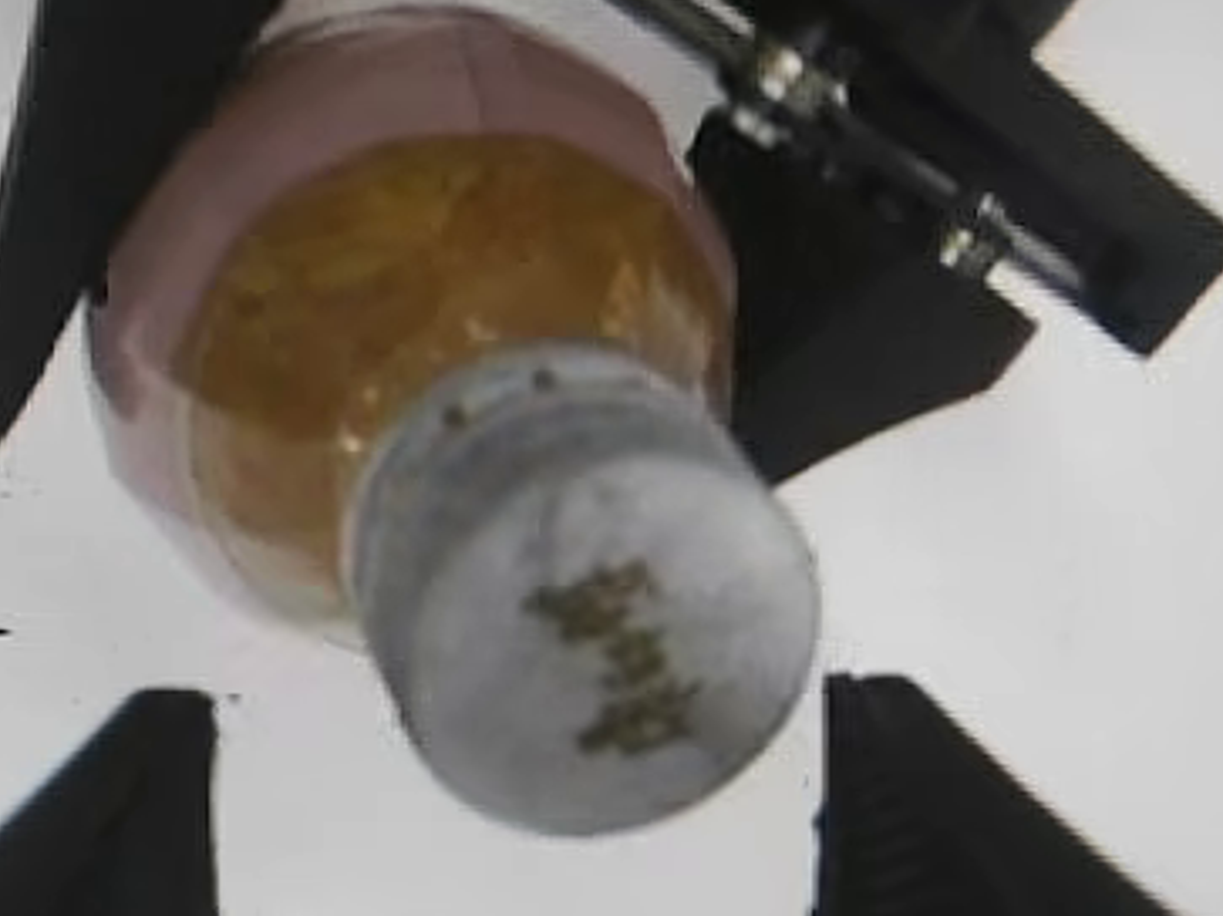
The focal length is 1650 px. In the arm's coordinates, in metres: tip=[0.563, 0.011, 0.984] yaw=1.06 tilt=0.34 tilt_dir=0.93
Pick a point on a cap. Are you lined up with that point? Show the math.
Cap: pixel (591, 611)
Going straight down, the gripper lands at: (125, 109)
Error right in the picture ≈ -0.001 m
Error up in the picture ≈ 0.025 m (measured in the arm's xy plane; from this camera angle, the point appears below the landing spot)
Picture right, in the arm's axes = (cos(yaw), sin(yaw)) = (cos(1.06), sin(1.06)) = (0.489, 0.872)
Picture up, in the arm's axes = (-sin(yaw), cos(yaw)) = (-0.872, 0.489)
Move = error right × picture right + error up × picture up = -0.001 × (0.489, 0.872) + 0.025 × (-0.872, 0.489) = (-0.022, 0.011) m
New position = tip + move = (0.563, 0.011) + (-0.022, 0.011) = (0.541, 0.022) m
Distance to move = √((-0.022)² + 0.011²) = 0.025 m
Lined up (within 0.02 m)? 0.025 ≥ 0.02, so no
